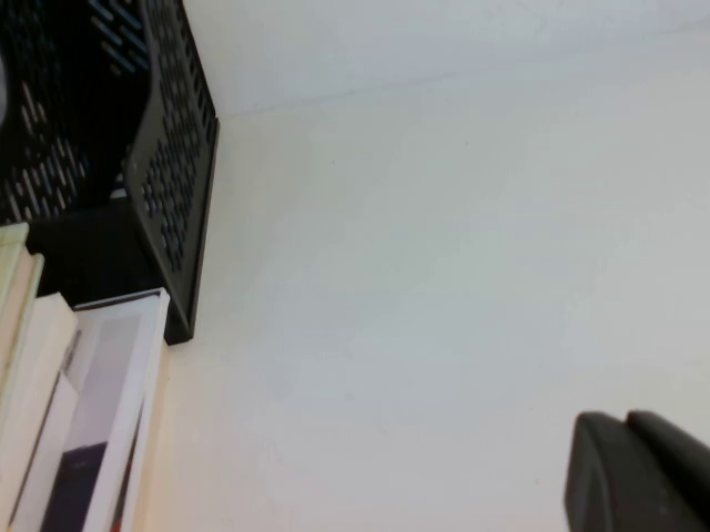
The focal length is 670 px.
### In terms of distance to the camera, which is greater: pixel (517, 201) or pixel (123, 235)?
Pixel (517, 201)

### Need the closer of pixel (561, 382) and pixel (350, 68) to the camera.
Pixel (561, 382)

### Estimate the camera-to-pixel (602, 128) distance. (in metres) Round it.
0.48m

